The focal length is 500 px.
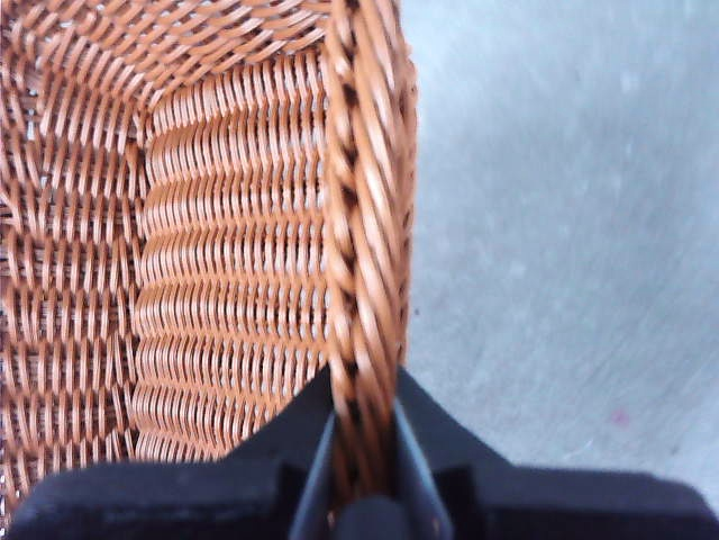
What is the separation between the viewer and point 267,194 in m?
0.201

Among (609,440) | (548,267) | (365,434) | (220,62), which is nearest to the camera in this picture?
(365,434)

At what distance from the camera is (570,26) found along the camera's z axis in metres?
0.431

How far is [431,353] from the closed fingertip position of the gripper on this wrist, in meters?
0.262

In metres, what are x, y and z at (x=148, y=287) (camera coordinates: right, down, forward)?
(-0.103, 0.009, 0.239)

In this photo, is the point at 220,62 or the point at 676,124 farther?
the point at 676,124

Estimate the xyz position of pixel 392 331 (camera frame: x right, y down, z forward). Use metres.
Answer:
(0.005, 0.012, 0.097)

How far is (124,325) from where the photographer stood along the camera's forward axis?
0.239 metres

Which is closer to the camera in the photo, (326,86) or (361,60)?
(361,60)

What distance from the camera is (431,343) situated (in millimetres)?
390

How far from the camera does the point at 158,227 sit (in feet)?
0.783

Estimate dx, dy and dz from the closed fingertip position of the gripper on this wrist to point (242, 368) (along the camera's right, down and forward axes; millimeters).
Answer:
(-49, 13, 63)

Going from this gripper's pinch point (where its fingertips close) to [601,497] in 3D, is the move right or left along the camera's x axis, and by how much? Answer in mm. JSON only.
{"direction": "right", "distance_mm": 25}

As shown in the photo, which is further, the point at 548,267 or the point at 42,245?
the point at 548,267

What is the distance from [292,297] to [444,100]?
315mm

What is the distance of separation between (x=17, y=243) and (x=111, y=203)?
4.3 cm

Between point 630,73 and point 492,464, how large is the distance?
0.422 metres

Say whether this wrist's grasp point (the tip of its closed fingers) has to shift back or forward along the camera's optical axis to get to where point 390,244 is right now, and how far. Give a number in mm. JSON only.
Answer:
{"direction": "back", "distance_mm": 38}

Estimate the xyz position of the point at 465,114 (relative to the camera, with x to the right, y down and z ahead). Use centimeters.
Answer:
(8.3, -13.2, 43.3)

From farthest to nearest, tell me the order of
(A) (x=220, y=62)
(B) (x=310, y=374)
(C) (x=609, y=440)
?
(C) (x=609, y=440), (A) (x=220, y=62), (B) (x=310, y=374)

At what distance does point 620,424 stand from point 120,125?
35.1cm

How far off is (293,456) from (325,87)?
144mm

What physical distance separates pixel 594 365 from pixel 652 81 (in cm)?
22.9

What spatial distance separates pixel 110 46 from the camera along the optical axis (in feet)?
0.699

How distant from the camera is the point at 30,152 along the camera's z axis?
21.7cm

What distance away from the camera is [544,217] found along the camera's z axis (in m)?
0.393

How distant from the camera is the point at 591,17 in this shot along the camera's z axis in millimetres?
429
